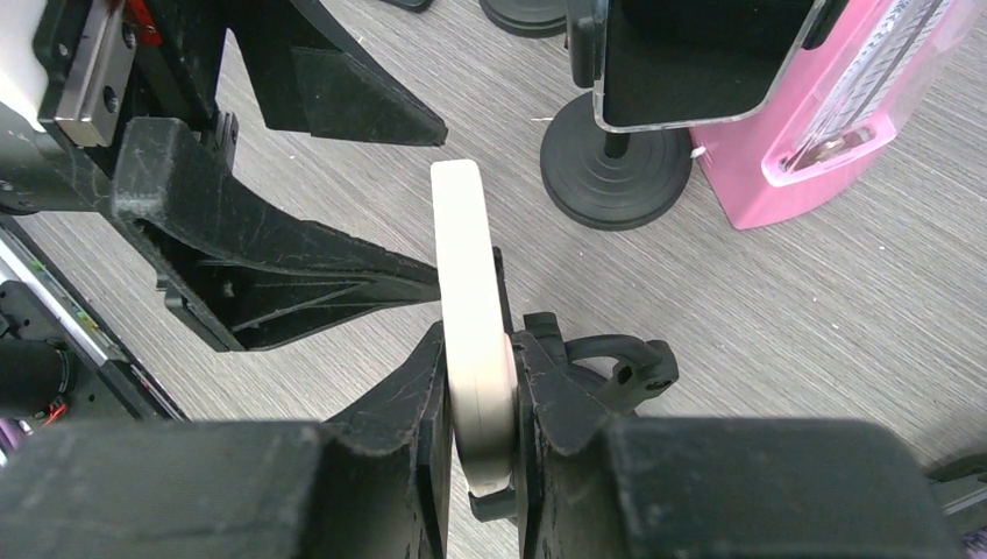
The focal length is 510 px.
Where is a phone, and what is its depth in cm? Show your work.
Location: (697, 52)
Opposite edges: (602, 66), (786, 66)
Span in the image = 786 - 602 = 184 px
True span ~ 7.4 cm
Depth = focal length * true span / span in the image = 510 * 7.4 / 184 = 20.5 cm
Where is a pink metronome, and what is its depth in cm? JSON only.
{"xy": [782, 157], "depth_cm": 29.8}
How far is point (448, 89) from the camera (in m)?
0.423
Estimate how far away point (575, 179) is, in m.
0.371
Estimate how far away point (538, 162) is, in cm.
39.9
